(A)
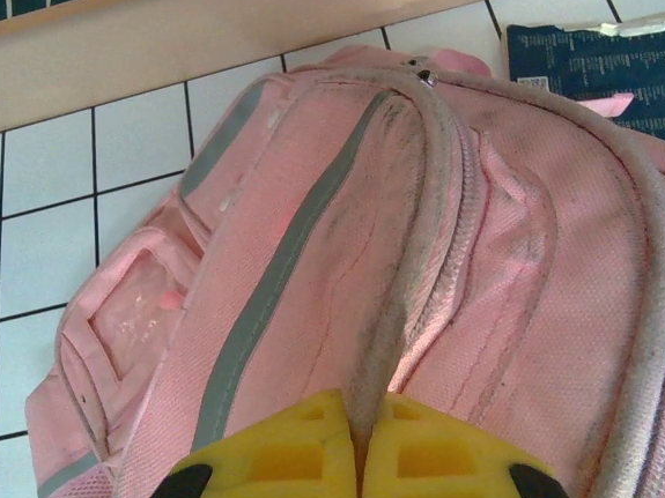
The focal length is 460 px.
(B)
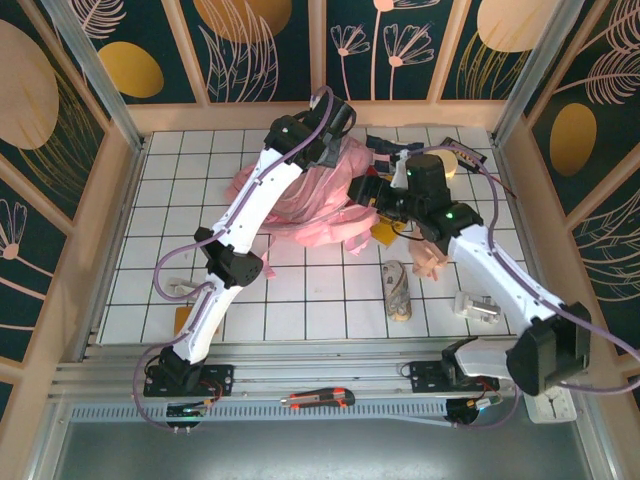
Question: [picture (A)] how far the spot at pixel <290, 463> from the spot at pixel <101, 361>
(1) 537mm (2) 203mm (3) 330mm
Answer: 3

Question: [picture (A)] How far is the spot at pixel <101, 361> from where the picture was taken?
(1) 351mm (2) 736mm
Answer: 1

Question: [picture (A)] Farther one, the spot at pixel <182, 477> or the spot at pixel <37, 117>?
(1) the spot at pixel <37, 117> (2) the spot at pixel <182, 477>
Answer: 1

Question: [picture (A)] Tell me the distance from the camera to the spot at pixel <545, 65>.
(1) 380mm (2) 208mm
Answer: 1

